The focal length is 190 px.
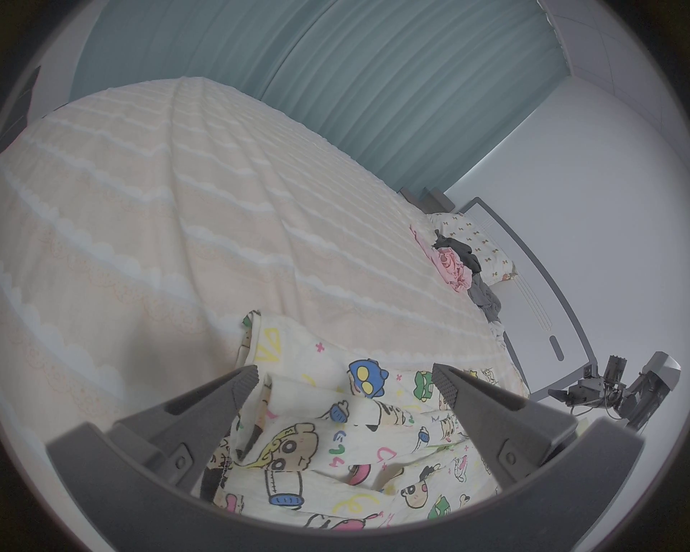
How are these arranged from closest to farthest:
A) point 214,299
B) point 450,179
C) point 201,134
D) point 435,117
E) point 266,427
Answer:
point 266,427
point 214,299
point 201,134
point 435,117
point 450,179

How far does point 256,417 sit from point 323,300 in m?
0.135

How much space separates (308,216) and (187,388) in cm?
27.0

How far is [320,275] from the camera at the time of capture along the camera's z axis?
8.96 inches

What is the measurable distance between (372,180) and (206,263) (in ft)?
3.087

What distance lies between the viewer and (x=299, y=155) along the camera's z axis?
46.5 cm

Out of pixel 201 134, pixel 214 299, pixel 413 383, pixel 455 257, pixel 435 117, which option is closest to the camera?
pixel 214 299

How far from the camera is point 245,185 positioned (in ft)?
0.751

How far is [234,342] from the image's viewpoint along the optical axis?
0.396 feet

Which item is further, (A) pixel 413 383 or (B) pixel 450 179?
(B) pixel 450 179

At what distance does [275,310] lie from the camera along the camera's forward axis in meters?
0.158

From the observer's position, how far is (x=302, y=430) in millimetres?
91

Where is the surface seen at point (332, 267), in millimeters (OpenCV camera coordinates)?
(-16, -11, 252)

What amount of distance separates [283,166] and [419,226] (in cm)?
75.2

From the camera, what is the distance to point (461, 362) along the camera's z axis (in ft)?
1.104

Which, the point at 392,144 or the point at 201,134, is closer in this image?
the point at 201,134

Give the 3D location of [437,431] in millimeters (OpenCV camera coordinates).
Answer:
(106, 178, 160)

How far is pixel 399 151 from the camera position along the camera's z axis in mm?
1238

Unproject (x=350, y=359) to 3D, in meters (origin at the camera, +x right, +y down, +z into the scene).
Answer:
(0.006, 0.078, 0.165)

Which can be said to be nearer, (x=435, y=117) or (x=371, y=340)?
(x=371, y=340)

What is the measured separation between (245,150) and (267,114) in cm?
52.6

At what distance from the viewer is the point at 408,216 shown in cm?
88.6

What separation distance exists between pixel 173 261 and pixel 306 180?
1.104ft
